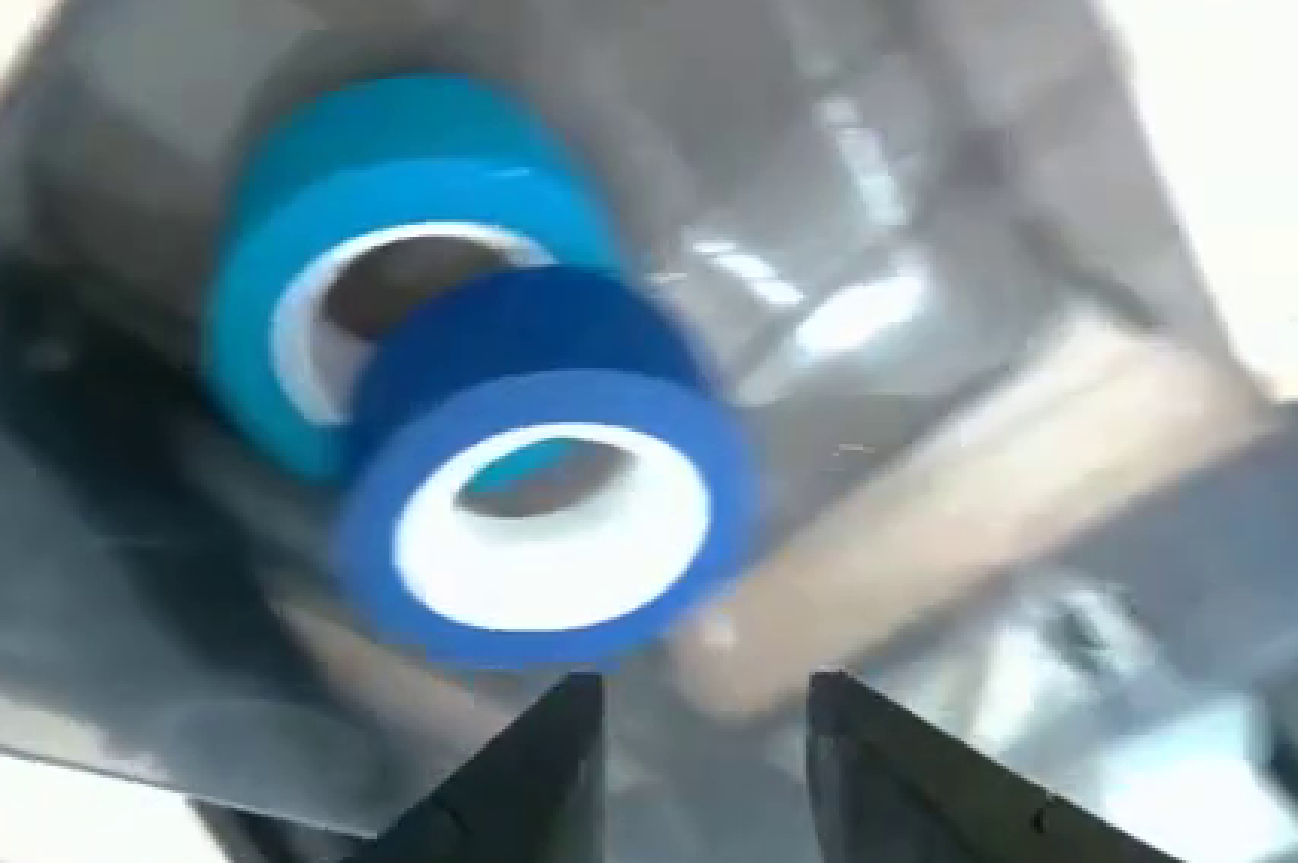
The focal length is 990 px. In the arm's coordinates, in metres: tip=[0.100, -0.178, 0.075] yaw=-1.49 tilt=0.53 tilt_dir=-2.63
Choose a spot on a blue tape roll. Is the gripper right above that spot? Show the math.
Blue tape roll: at (542, 357)
Spot straight below the gripper: (555, 262)
Error right in the picture ≈ -0.011 m
Error up in the picture ≈ 0.019 m, after correcting for the viewing angle (in raw pixels, the point is below the landing spot)
Picture right, in the arm's axes = (cos(yaw), sin(yaw)) = (cos(-1.49), sin(-1.49)) = (0.081, -0.997)
Picture up, in the arm's axes = (-sin(yaw), cos(yaw)) = (0.997, 0.081)
Move = error right × picture right + error up × picture up = -0.011 × (0.081, -0.997) + 0.019 × (0.997, 0.081) = (0.018, 0.013) m
New position = tip + move = (0.100, -0.178) + (0.018, 0.013) = (0.118, -0.165) m
Length of the move = √(0.018² + 0.013²) = 0.022 m
Lined up (within 0.02 m)? 0.022 ≥ 0.02, so no
